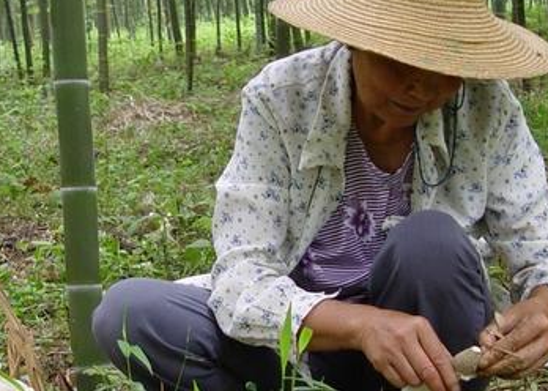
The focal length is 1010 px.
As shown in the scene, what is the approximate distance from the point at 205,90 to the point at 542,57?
7.92 meters

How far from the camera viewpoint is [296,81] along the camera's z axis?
2.11 metres

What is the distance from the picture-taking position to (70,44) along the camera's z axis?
207cm

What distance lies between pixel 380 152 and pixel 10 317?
2.85ft

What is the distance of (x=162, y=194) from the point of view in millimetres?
4802

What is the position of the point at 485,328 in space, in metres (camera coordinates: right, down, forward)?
(0.40, 0.25, 1.92)

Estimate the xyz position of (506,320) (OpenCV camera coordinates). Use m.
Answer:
(0.43, 0.23, 1.89)

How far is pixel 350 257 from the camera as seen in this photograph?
2.19 m

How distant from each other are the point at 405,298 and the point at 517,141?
0.47m

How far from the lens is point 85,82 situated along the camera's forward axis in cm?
210

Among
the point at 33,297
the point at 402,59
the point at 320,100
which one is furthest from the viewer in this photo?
the point at 33,297

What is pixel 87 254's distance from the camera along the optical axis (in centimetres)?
217

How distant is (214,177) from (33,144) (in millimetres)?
1881

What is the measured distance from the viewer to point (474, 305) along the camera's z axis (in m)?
1.98

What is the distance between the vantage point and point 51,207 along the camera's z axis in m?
4.98

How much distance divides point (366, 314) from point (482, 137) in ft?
1.91

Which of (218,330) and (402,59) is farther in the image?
(218,330)

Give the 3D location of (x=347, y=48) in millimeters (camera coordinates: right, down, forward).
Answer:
(149, -300, 2077)

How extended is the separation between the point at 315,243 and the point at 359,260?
108 millimetres

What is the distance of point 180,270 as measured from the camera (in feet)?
11.7

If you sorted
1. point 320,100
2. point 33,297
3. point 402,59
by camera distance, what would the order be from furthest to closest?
point 33,297 → point 320,100 → point 402,59

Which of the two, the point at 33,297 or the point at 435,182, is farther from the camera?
the point at 33,297

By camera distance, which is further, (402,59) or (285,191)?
(285,191)
